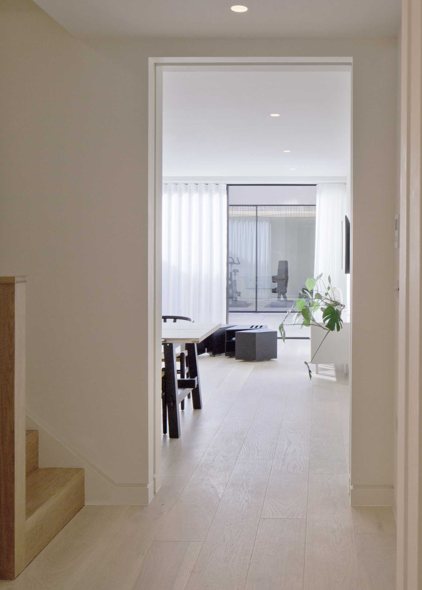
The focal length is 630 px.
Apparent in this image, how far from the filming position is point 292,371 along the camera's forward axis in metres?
7.49

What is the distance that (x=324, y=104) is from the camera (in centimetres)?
505

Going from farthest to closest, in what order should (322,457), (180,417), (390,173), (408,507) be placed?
1. (180,417)
2. (322,457)
3. (390,173)
4. (408,507)

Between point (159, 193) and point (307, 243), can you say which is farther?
point (307, 243)

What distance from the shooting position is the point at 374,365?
3253mm

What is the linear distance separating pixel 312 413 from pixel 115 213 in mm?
2860

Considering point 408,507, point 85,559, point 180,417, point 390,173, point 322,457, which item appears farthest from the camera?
point 180,417

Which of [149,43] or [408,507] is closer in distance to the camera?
[408,507]

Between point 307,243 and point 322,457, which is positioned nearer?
point 322,457

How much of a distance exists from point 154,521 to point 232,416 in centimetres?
228

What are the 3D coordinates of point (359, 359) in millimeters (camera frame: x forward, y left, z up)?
(3259, -768, -336)

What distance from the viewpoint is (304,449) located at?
425 cm

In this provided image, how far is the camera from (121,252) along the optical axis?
3.26 m

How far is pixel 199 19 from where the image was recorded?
2969 mm

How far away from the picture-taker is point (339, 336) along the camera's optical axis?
23.4 feet

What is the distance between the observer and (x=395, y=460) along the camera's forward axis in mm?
3170

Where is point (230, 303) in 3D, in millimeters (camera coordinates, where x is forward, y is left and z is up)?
(10463, -326, -136)

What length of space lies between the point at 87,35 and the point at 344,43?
1293 mm

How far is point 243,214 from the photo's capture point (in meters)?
10.5

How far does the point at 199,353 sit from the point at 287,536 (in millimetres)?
6274

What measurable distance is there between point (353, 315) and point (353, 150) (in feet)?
2.77

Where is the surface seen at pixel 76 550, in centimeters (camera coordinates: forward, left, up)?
(272, 59, -111)

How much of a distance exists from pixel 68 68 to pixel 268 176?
674 centimetres
